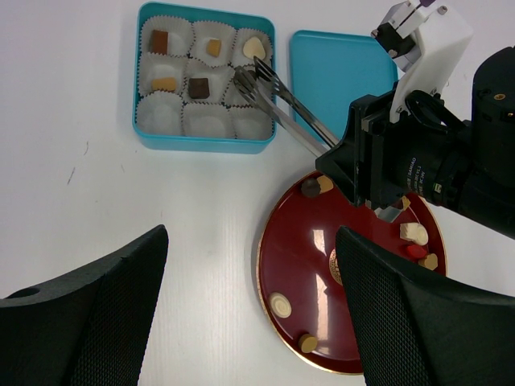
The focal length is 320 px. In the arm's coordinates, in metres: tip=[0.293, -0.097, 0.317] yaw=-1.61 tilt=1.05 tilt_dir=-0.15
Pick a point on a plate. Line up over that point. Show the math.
Plate: at (298, 265)
Where the gripper would land: (209, 241)
Error right in the picture: about 0.126 m
Error up in the picture: about -0.034 m
Picture right, in the arm's axes = (cos(yaw), sin(yaw)) = (cos(-1.61), sin(-1.61)) = (-0.039, -0.999)
Picture up, in the arm's axes = (-sin(yaw), cos(yaw)) = (0.999, -0.039)
Move = error right * picture right + error up * picture up = 0.126 * (-0.039, -0.999) + (-0.034) * (0.999, -0.039) = (-0.039, -0.125) m
Target = tip + move = (0.293, -0.097) + (-0.039, -0.125) = (0.254, -0.222) m
Distance to move = sqrt((-0.039)^2 + (-0.125)^2) = 0.131 m
Lined up before moving (within 0.02 m)? 0.131 >= 0.02, so no
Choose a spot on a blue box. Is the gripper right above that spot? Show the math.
Blue box: at (162, 142)
Where the gripper would land: (209, 241)
Error right in the picture: about -0.068 m
Error up in the picture: about 0.126 m
Picture right, in the arm's axes = (cos(yaw), sin(yaw)) = (cos(-1.61), sin(-1.61)) = (-0.039, -0.999)
Picture up, in the arm's axes = (-sin(yaw), cos(yaw)) = (0.999, -0.039)
Move = error right * picture right + error up * picture up = -0.068 * (-0.039, -0.999) + 0.126 * (0.999, -0.039) = (0.129, 0.063) m
Target = tip + move = (0.293, -0.097) + (0.129, 0.063) = (0.422, -0.034) m
Distance to move = sqrt(0.129^2 + 0.063^2) = 0.144 m
Lined up (within 0.02 m)? 0.144 >= 0.02, so no
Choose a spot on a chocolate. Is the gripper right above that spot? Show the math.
Chocolate: at (199, 84)
Where the gripper would land: (209, 241)
Error right in the picture: about -0.023 m
Error up in the picture: about 0.218 m
Picture right, in the arm's axes = (cos(yaw), sin(yaw)) = (cos(-1.61), sin(-1.61)) = (-0.039, -0.999)
Picture up, in the arm's axes = (-sin(yaw), cos(yaw)) = (0.999, -0.039)
Move = error right * picture right + error up * picture up = -0.023 * (-0.039, -0.999) + 0.218 * (0.999, -0.039) = (0.219, 0.014) m
Target = tip + move = (0.293, -0.097) + (0.219, 0.014) = (0.512, -0.083) m
Distance to move = sqrt(0.219^2 + 0.014^2) = 0.219 m
Lined up (within 0.02 m)? 0.219 >= 0.02, so no
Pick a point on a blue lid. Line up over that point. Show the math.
Blue lid: at (336, 68)
Where the gripper would land: (209, 241)
Error right in the picture: about 0.197 m
Error up in the picture: about 0.281 m
Picture right, in the arm's axes = (cos(yaw), sin(yaw)) = (cos(-1.61), sin(-1.61)) = (-0.039, -0.999)
Picture up, in the arm's axes = (-sin(yaw), cos(yaw)) = (0.999, -0.039)
Move = error right * picture right + error up * picture up = 0.197 * (-0.039, -0.999) + 0.281 * (0.999, -0.039) = (0.273, -0.208) m
Target = tip + move = (0.293, -0.097) + (0.273, -0.208) = (0.566, -0.305) m
Distance to move = sqrt(0.273^2 + (-0.208)^2) = 0.343 m
Lined up before moving (within 0.02 m)? 0.343 >= 0.02, so no
